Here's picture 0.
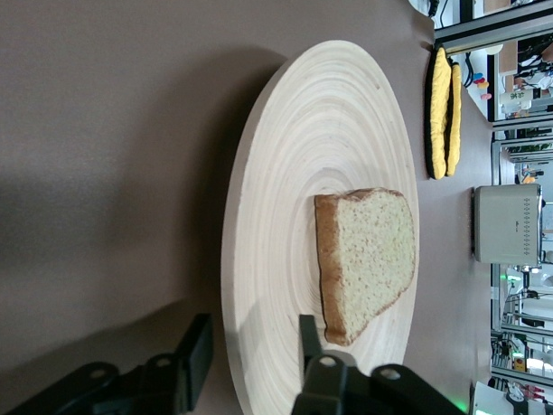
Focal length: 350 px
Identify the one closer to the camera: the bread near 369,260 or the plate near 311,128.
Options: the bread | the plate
the plate

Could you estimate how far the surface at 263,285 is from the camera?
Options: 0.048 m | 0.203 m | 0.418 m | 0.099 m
0.203 m

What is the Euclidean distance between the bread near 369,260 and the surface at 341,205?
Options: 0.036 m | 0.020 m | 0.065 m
0.065 m

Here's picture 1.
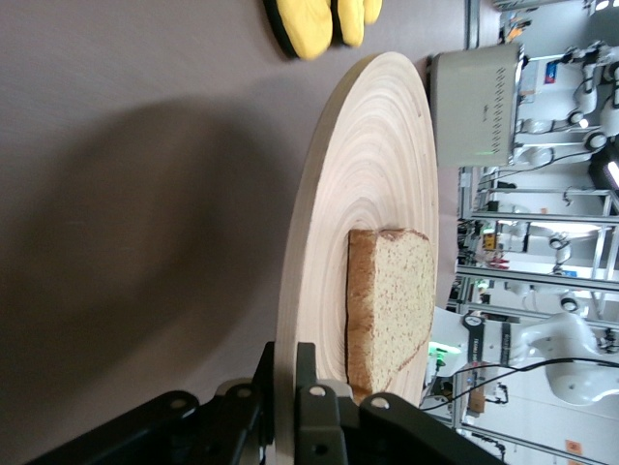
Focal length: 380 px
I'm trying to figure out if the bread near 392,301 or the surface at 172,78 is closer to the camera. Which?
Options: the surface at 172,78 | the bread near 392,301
the surface at 172,78

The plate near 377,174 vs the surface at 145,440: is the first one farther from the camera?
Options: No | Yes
Yes

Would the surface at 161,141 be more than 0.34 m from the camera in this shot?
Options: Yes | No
No

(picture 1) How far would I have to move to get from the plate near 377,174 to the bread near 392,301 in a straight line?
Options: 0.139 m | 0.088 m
0.088 m

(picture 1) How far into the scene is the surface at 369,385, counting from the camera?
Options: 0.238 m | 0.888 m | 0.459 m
0.238 m

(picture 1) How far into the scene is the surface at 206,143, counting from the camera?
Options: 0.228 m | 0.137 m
0.228 m

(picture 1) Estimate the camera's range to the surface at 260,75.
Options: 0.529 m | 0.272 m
0.272 m

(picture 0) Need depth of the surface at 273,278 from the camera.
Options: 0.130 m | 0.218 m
0.218 m

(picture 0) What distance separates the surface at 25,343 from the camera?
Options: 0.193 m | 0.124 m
0.124 m

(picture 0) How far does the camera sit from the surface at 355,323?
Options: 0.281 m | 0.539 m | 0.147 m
0.281 m

